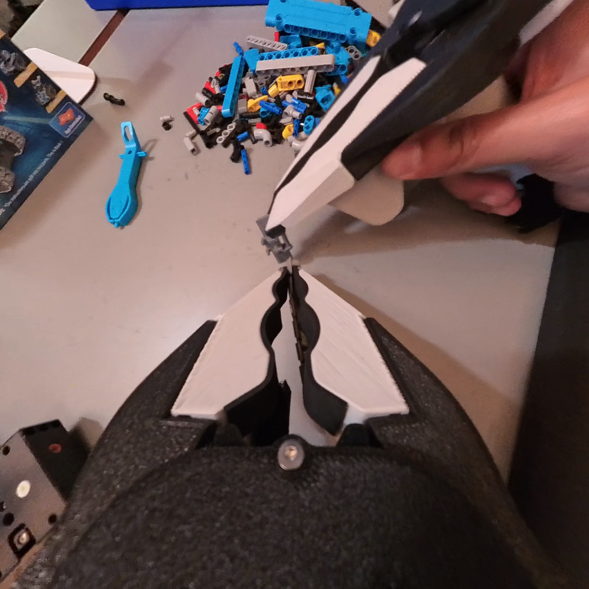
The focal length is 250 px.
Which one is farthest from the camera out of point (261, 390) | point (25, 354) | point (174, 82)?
point (174, 82)

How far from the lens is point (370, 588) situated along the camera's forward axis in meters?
0.04

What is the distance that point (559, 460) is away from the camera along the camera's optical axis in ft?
0.39

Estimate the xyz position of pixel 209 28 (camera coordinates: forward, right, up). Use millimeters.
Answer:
(282, -96, 303)

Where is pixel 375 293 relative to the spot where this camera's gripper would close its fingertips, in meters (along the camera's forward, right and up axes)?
(0.017, 0.056, -0.013)

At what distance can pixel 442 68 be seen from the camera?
7.6cm

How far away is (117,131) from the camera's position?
26.0 cm

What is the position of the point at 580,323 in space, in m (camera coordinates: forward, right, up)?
(0.132, 0.153, -0.015)

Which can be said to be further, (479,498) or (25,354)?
(25,354)

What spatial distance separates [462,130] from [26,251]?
1.144 feet

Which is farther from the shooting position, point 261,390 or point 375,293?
point 375,293

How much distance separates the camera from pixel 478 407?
142 millimetres

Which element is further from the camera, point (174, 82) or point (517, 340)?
point (174, 82)

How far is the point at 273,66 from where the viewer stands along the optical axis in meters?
0.22

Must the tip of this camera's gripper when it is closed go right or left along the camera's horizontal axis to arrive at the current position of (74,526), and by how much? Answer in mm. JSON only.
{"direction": "left", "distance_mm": 40}

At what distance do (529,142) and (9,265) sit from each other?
38.4cm

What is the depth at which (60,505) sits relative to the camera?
136 millimetres

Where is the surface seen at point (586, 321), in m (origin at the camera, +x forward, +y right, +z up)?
(0.130, 0.154, -0.014)

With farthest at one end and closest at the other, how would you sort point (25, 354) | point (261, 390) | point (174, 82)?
point (174, 82), point (25, 354), point (261, 390)

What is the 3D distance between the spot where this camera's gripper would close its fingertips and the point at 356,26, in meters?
0.22

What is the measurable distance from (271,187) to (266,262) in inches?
2.67

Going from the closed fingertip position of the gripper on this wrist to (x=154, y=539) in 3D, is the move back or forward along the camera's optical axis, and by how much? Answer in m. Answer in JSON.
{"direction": "back", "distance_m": 0.112}

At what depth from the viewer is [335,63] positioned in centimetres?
20.7

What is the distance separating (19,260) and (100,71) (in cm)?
24.4

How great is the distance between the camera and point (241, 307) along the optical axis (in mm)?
101

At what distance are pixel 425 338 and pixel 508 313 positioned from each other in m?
0.05

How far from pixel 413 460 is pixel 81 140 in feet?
1.27
